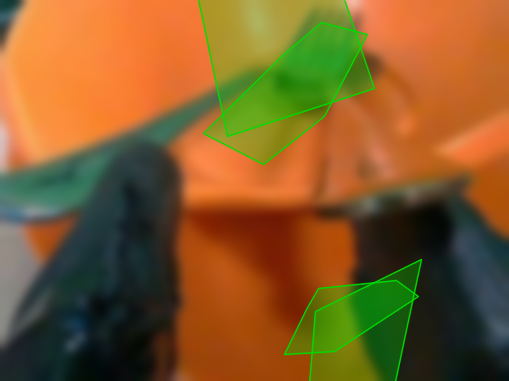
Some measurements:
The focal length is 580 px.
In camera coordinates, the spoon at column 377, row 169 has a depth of 7.8 cm.
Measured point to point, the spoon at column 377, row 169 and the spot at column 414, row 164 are 0.5 cm apart.
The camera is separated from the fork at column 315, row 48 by 22.1 cm.
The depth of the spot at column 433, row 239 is 7.3 cm.
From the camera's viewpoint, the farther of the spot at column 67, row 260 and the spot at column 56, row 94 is the spot at column 56, row 94.
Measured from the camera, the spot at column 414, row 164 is 7.8 cm away.
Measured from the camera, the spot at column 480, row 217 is 7.6 cm away.
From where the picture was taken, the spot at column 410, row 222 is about 7.7 cm away.
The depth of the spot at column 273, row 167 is 18.9 cm.
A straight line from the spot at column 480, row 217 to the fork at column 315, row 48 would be 15.6 cm long.
